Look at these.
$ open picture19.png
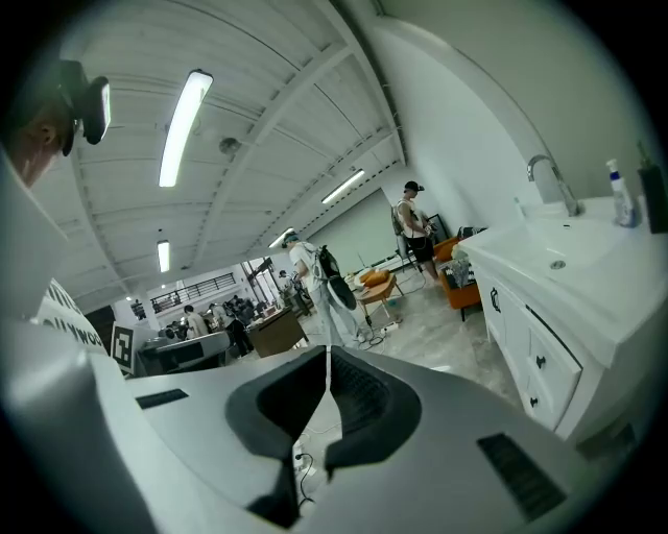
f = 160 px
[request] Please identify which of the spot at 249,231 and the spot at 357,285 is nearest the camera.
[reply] The spot at 249,231
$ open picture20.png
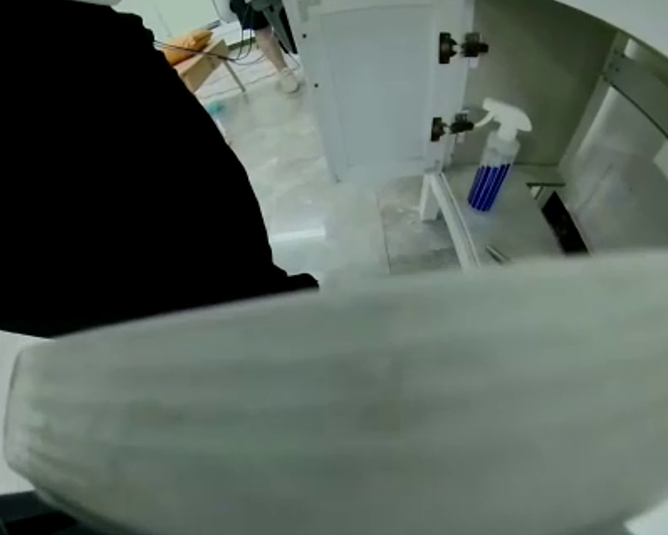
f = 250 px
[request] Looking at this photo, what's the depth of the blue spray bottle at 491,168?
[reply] 0.46 m
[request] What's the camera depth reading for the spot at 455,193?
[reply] 0.60 m
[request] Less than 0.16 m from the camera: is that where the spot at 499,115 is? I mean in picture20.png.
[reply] No
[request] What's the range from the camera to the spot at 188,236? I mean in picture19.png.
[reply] 2.51 m
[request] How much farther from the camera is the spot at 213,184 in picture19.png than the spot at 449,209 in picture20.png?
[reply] 1.28 m
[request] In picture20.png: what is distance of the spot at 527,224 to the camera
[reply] 0.52 m
